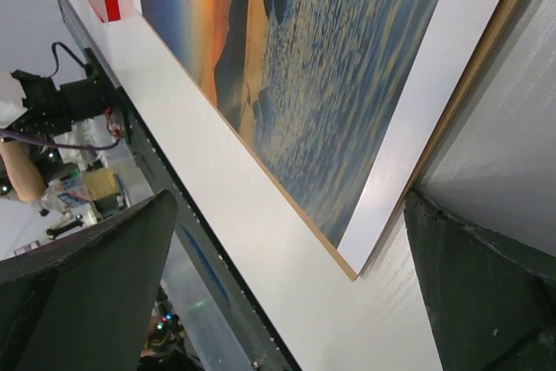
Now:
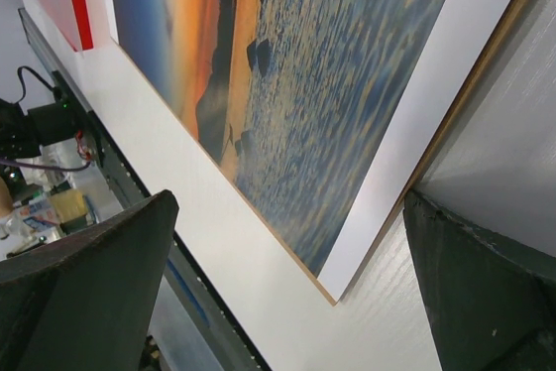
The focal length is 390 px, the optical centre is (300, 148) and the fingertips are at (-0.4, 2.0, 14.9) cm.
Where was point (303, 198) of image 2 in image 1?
[322, 158]
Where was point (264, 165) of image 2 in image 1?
[281, 125]
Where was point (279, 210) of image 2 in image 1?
[298, 175]
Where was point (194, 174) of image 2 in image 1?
[214, 144]
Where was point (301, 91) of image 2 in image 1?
[319, 33]
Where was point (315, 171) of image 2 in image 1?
[335, 125]
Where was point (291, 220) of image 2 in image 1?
[310, 185]
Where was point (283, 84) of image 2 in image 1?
[301, 28]
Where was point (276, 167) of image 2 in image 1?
[293, 126]
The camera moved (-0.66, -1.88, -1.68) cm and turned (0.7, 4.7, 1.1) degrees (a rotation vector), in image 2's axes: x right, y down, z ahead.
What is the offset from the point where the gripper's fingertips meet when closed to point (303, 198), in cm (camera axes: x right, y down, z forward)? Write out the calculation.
Match in image 1: (322, 158)
Lens distortion: small
Without the rotation = (322, 158) rotated by (-0.7, -4.7, -1.1) degrees = (290, 163)
Shift in y = 163 - 198 = -35 px
Pixels from centre = 163 - 148 = 15 px
Depth = (focal length * move down - pixels from centre * move ahead) / shift = (390 * (-1.88) - 15 * (-1.68)) / (-35) = (-733.2 - (-25.2)) / (-35) = -708 / (-35) = 20.2 cm
Right of the camera = (x - centre x) * depth / focal length = (303 - 300) * 20.2 / 390 = 0.2 cm
Down from the camera = (y - centre y) * depth / focal length = (198 - 148) * 20.2 / 390 = 2.6 cm
From the fingertips = (right, down, depth) - fingertips = (0.2, 2.6, 20.2) - (-0.4, 2.0, 14.9) = (0.6, 0.6, 5.3) cm
Is that point where the fingertips would close? no
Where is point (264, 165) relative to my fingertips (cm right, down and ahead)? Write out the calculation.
Match in image 1: (281, 125)
Lens distortion: small
Without the rotation = (281, 125) rotated by (-0.7, -4.7, -1.1) degrees = (248, 130)
Shift in y = 130 - 165 = -35 px
Pixels from centre = 130 - 148 = -18 px
Depth = (focal length * move down - pixels from centre * move ahead) / shift = (390 * (-1.88) - (-18) * (-1.68)) / (-35) = (-733.2 - 30.24) / (-35) = -763.44 / (-35) = 21.8 cm
Right of the camera = (x - centre x) * depth / focal length = (264 - 300) * 21.8 / 390 = -2.0 cm
Down from the camera = (y - centre y) * depth / focal length = (165 - 148) * 21.8 / 390 = 1.0 cm
From the fingertips = (right, down, depth) - fingertips = (-2.0, 1.0, 21.8) - (-0.4, 2.0, 14.9) = (-1.6, -1.0, 6.9) cm
Is that point where the fingertips would close? no
